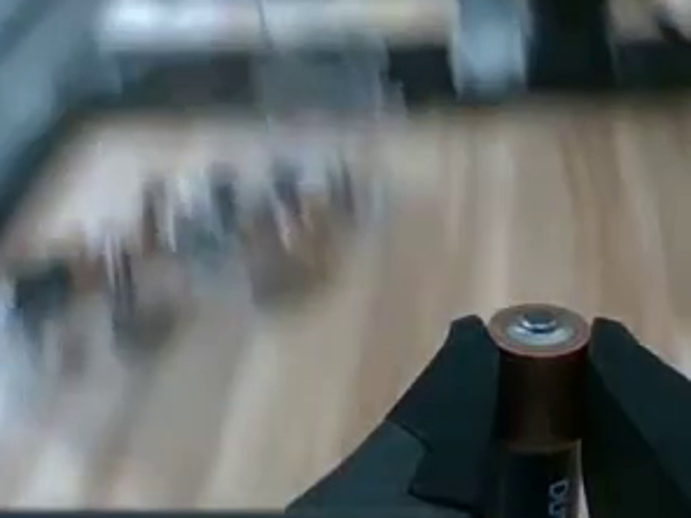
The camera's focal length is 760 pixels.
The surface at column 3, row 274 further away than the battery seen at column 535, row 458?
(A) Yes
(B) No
A
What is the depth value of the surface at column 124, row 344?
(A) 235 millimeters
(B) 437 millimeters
B
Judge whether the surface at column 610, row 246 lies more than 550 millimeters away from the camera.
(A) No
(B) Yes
A
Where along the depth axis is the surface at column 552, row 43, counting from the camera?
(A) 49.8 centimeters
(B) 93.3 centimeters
A
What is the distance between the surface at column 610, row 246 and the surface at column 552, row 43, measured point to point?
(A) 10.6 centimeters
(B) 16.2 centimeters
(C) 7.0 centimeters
B
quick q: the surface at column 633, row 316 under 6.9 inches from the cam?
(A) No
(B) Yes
A
